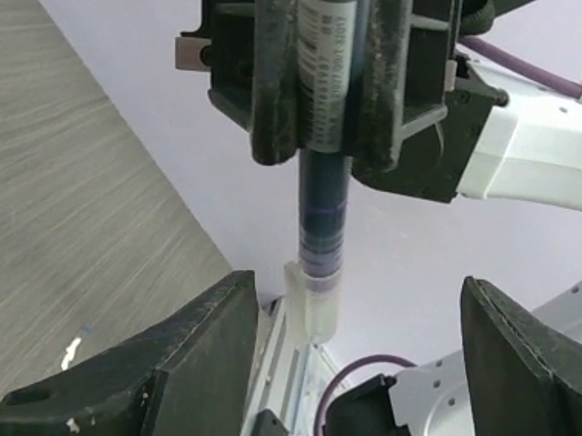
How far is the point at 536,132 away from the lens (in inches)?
10.69

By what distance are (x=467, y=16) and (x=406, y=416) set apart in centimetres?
28.3

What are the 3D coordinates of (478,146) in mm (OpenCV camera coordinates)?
(86, -33, 267)

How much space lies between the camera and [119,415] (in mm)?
68

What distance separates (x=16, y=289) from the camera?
39.3 cm

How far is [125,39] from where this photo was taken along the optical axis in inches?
26.22

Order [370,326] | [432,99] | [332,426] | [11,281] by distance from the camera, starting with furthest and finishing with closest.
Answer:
[370,326] > [332,426] > [11,281] > [432,99]

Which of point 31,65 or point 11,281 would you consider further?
point 31,65

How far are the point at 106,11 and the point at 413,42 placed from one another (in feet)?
1.895

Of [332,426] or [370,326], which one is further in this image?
[370,326]

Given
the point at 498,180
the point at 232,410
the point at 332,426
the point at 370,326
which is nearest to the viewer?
the point at 232,410

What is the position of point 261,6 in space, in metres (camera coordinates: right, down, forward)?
(-0.004, -0.033, 0.096)

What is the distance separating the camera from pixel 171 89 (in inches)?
26.78

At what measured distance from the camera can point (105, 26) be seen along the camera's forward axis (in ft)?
2.176

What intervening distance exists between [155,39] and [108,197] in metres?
0.214

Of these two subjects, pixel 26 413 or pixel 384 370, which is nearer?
pixel 26 413

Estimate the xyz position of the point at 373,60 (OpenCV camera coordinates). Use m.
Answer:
(0.013, -0.024, 0.091)

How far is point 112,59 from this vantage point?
0.669 m

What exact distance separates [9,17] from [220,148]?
24.0 cm

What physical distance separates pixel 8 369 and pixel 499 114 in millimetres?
298

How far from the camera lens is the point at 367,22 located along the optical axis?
9.2 centimetres

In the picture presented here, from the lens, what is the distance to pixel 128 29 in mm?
662

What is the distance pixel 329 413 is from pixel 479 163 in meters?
0.260
